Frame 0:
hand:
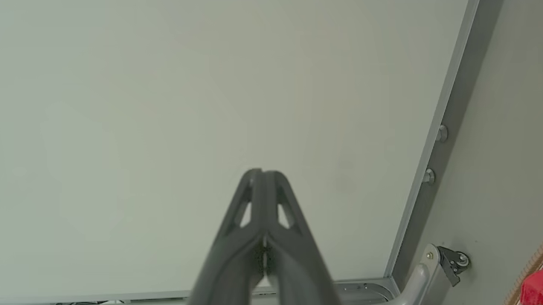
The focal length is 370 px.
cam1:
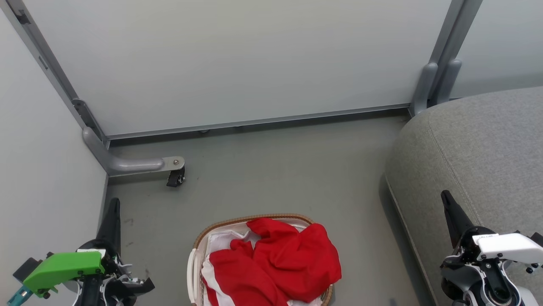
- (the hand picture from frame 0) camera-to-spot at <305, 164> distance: 755 mm.
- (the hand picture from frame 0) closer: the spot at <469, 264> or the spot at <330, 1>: The spot at <330, 1>.
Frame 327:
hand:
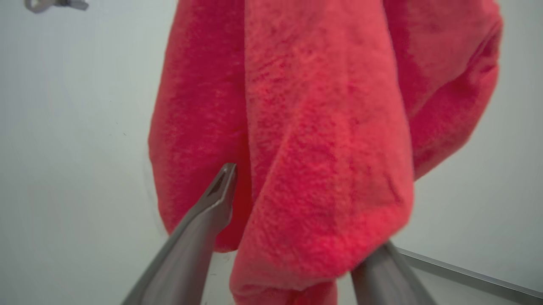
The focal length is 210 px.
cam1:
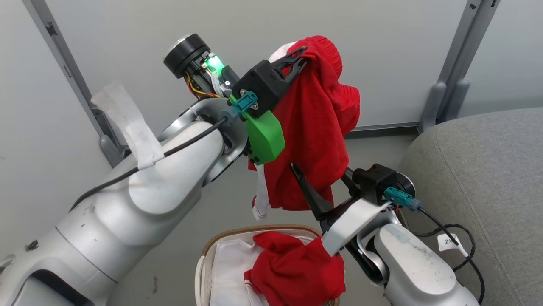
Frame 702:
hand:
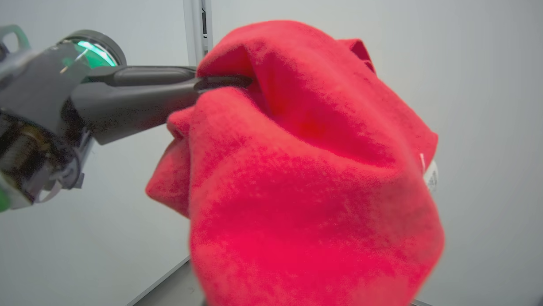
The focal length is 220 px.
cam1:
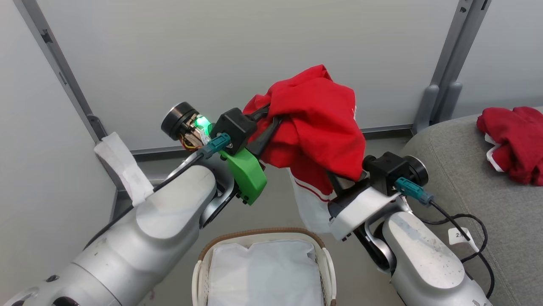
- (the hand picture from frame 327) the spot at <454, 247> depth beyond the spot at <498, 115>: 135 mm.
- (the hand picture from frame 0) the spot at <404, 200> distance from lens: 841 mm.
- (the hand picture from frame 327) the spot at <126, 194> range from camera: 482 mm.
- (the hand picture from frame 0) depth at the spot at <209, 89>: 645 mm.
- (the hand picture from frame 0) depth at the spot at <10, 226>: 711 mm.
